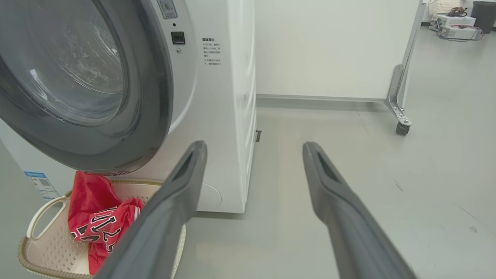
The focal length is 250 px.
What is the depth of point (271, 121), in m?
1.068
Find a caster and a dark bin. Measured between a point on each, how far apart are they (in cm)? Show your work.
Caster: pixel (402, 127), depth ≈ 93.3 cm
Dark bin: pixel (486, 15), depth ≈ 221.2 cm
Offset in the image plane ≈ 198.5 cm
Depth offset = 221.2 − 93.3 = 127.9 cm
Distance = √(offset in the image plane² + depth offset²) = √(198.5² + 127.9²) = 236.1 cm
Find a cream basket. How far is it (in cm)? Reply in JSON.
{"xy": [50, 246], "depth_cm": 48.9}
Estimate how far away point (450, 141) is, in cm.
90.8
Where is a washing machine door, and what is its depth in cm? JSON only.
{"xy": [150, 71], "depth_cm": 32.9}
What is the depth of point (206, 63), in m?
0.415
